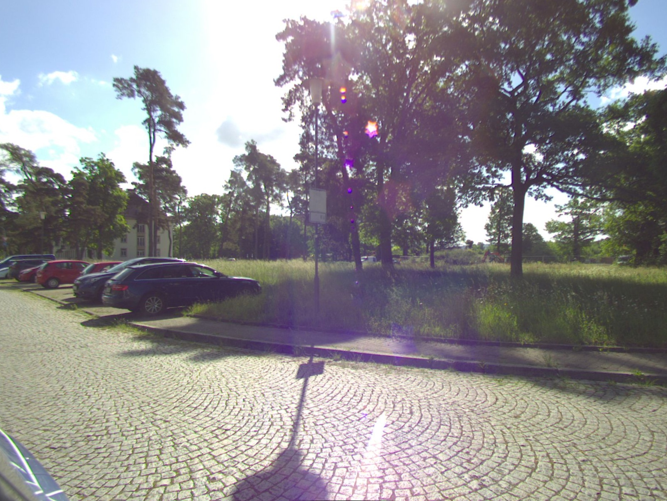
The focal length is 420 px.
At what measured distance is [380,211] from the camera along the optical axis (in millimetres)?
35615

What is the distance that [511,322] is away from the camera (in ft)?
25.2

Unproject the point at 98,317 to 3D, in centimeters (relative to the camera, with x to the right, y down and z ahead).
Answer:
(-668, 185, 1213)

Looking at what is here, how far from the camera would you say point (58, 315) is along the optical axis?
12.3 m

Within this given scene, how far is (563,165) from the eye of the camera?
959 inches

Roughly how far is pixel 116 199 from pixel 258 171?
26247 millimetres

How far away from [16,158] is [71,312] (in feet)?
240

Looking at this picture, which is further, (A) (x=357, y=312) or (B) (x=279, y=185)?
(B) (x=279, y=185)

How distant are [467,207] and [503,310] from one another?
19180 mm

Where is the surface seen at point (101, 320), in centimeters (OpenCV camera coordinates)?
(-634, 187, 1166)

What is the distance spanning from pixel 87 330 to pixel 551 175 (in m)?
22.2

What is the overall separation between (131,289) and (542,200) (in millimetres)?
24633

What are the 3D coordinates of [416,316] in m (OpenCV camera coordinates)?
(1.67, 1.28, 8.24)

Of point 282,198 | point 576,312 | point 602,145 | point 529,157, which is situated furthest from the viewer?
point 282,198

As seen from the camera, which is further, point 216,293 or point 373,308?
point 216,293

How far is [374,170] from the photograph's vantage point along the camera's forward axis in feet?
143

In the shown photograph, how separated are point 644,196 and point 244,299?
61.7 feet

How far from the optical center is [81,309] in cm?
1375

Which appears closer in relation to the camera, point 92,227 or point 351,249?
point 351,249

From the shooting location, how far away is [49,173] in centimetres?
6002

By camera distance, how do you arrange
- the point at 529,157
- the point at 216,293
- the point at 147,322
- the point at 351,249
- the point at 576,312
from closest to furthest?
the point at 576,312, the point at 147,322, the point at 216,293, the point at 529,157, the point at 351,249

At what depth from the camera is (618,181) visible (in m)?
22.5

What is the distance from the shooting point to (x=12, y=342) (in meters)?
7.96
